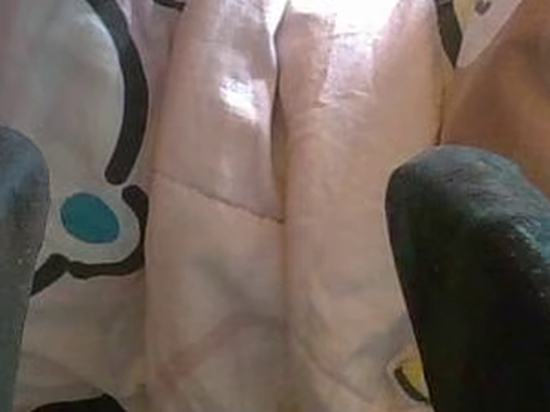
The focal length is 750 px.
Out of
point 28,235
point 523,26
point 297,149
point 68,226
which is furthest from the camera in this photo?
point 68,226

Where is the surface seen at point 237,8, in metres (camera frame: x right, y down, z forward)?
(-0.015, -0.077, 0.283)

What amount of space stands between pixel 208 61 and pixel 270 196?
0.188 feet

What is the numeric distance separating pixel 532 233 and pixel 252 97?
21.1 centimetres

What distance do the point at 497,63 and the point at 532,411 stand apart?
185 mm

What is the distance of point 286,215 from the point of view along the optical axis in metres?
0.281

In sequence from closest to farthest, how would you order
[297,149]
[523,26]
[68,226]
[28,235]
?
[28,235]
[523,26]
[297,149]
[68,226]

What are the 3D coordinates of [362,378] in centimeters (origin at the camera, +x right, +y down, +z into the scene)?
(2.9, 6.1, 27.6)

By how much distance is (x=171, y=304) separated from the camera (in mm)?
307

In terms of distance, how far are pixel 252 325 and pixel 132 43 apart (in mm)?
122

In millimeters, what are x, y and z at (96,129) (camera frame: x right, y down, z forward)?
(-74, -31, 297)

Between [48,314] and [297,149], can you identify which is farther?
[48,314]

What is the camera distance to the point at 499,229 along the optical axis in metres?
0.080

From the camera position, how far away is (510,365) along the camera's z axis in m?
0.076

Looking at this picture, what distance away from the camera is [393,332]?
0.892 ft

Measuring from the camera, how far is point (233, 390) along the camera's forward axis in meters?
0.318

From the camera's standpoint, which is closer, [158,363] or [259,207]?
[259,207]

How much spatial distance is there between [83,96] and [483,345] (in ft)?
0.790

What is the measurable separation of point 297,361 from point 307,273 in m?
0.035

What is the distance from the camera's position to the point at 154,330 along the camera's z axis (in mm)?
319

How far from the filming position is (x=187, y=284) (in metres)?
0.300

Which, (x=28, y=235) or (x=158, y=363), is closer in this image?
(x=28, y=235)

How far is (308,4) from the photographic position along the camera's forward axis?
0.294m
